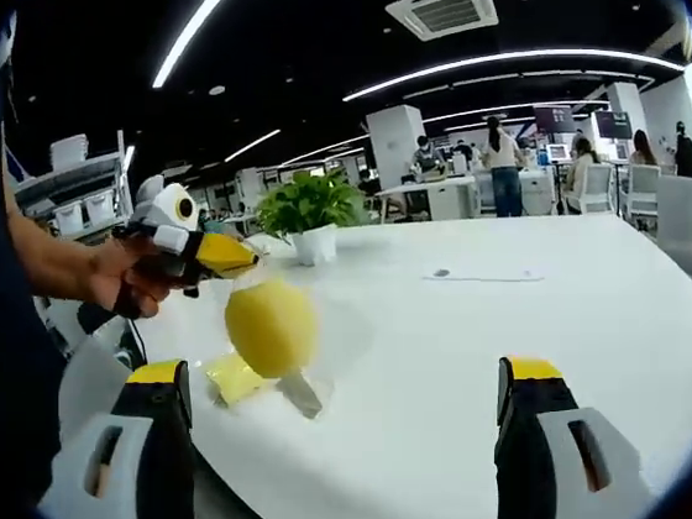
### If I'm looking through this camera, how far away is point <295, 465>, in mm?
214 mm.

### Answer this for the image: point <309, 190> closer to the camera than point <517, 382>? Yes or no?
No.

### How far away from the viewer does point <460, 57> sit, in mm?
2640 mm.

